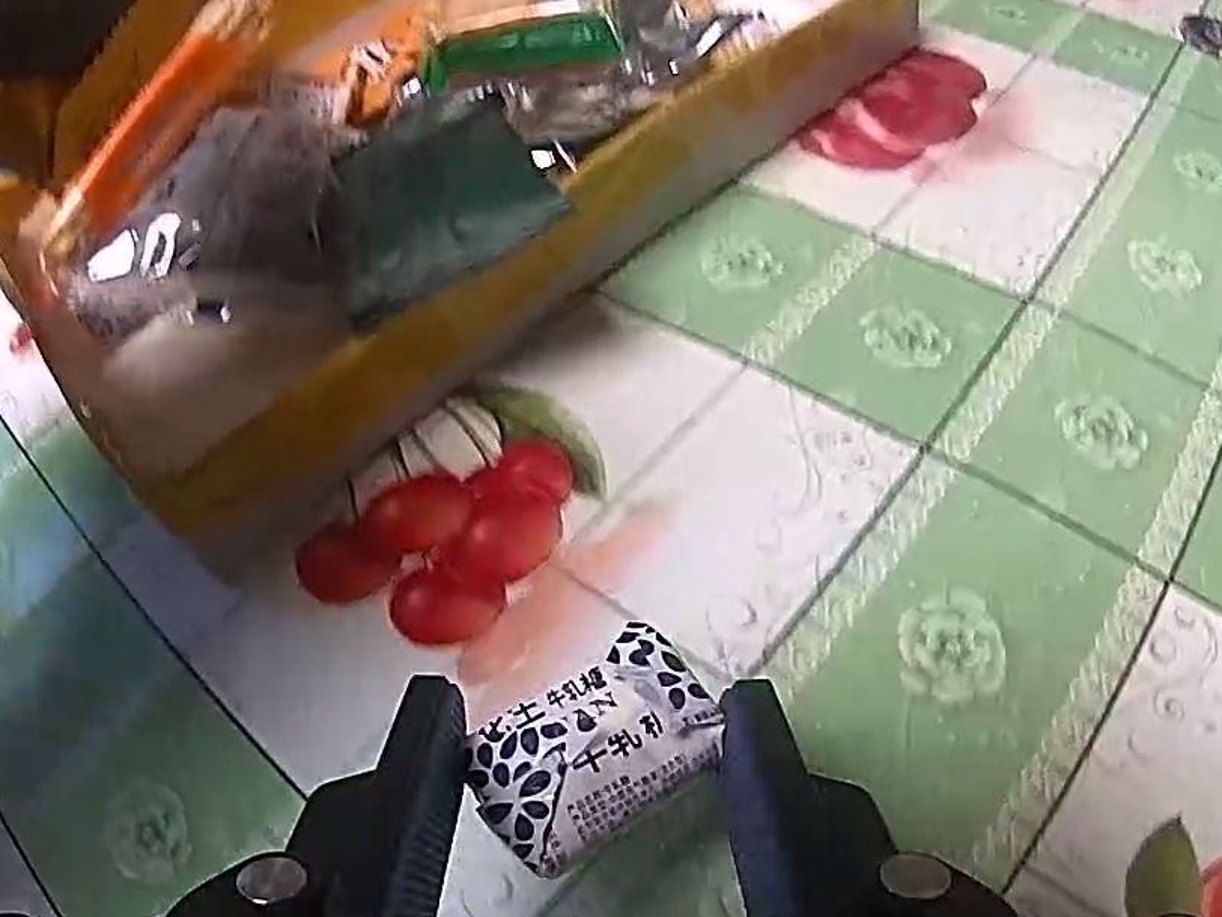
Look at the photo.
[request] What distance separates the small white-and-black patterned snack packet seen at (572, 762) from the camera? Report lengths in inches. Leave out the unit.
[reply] 4.7
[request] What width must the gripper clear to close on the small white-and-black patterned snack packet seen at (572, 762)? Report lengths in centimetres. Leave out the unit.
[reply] 2.1
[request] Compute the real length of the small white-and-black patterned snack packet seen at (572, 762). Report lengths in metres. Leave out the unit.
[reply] 0.036
